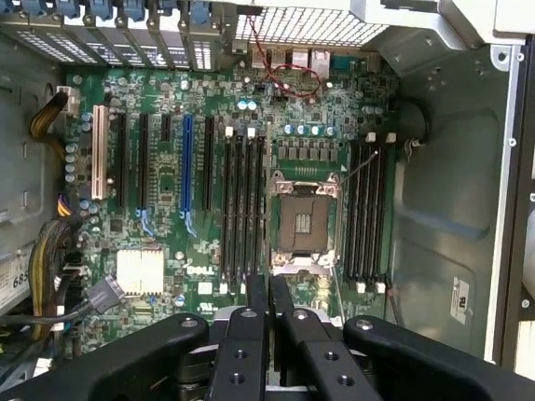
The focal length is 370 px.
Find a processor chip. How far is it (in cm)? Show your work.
Position in the image: (304, 214)
Edge pixels: (302, 253), (305, 196)
Apparent size = sqrt((305 - 302)^2 + (253 - 196)^2) = 57 px
Physical size: about 5.7 cm
Distance = focal length * physical size / apparent size = 370 * 5.7 / 57 = 37.0 cm
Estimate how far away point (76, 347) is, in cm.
36.1
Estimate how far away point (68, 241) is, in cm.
34.4
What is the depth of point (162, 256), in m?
0.354
